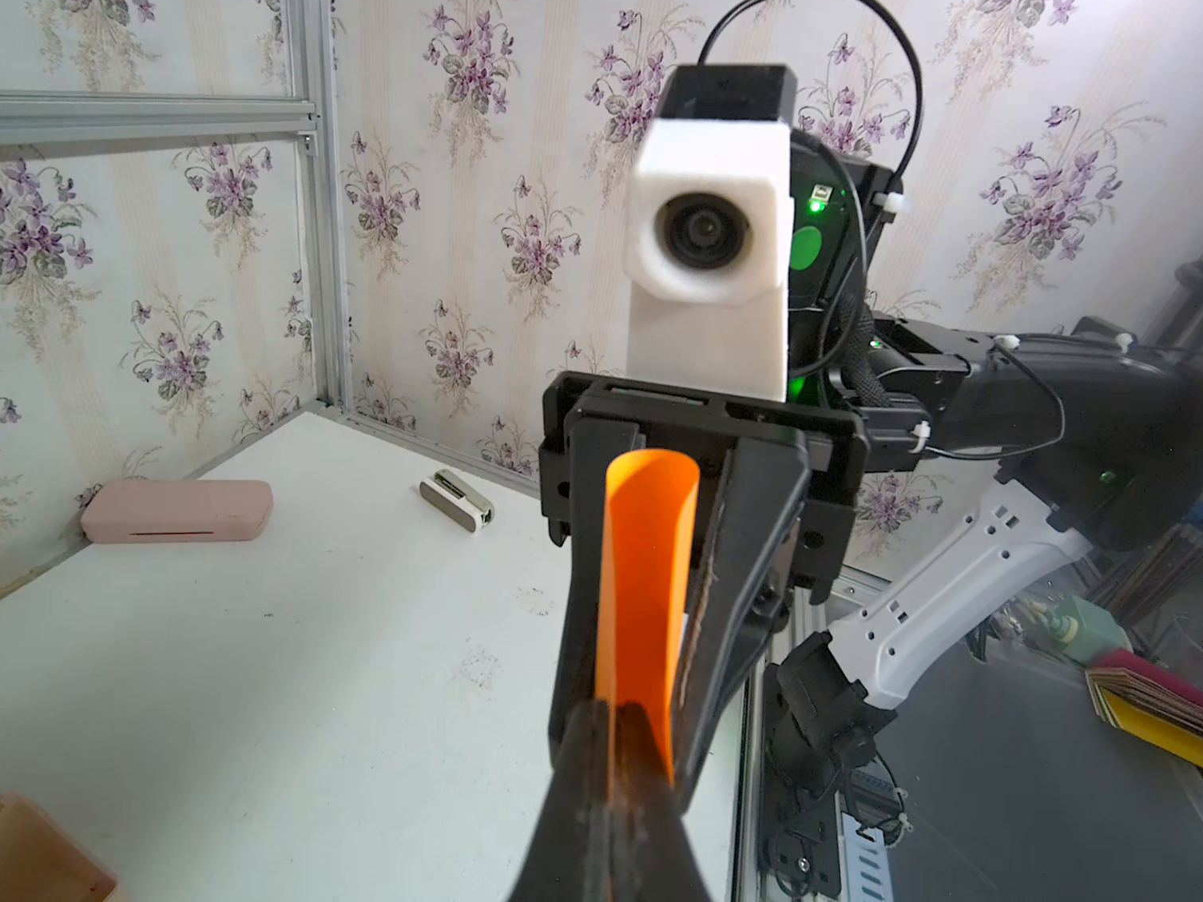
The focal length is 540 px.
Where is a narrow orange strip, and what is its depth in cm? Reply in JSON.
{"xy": [649, 471], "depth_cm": 9.6}
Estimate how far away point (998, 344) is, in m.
0.275
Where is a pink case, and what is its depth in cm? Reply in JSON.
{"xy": [138, 511], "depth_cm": 57.9}
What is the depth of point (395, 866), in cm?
40.8
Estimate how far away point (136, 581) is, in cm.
54.5
